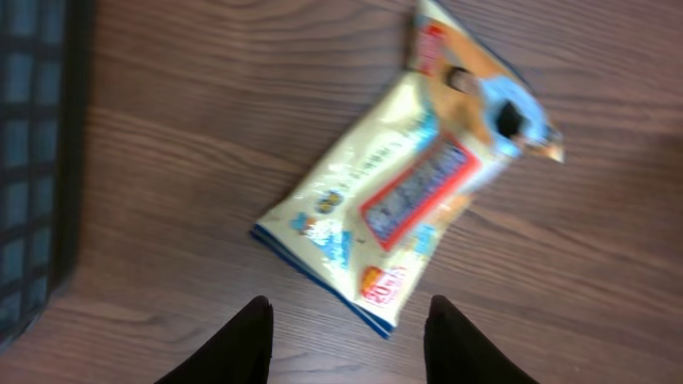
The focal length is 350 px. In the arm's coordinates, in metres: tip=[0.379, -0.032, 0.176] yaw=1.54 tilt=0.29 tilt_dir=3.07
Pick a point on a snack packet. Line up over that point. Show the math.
Snack packet: pixel (356, 227)
Spot straight below the gripper: (339, 202)
Gap right in the picture ≈ 0.014 m
Gap up in the picture ≈ -0.017 m
Picture right, in the arm's axes = (cos(yaw), sin(yaw)) = (cos(1.54), sin(1.54)) = (0.031, 1.000)
Picture up, in the arm's axes = (-sin(yaw), cos(yaw)) = (-1.000, 0.031)
Move = gap right · picture right + gap up · picture up = 0.014 · (0.031, 1.000) + (-0.017) · (-1.000, 0.031) = (0.017, 0.013) m
Goal = tip + move = (0.379, -0.032) + (0.017, 0.013) = (0.396, -0.019) m
Distance to move = √(0.017² + 0.013²) = 0.021 m
Lined up before the move (within 0.02 m)? 0.021 ≥ 0.02, so no
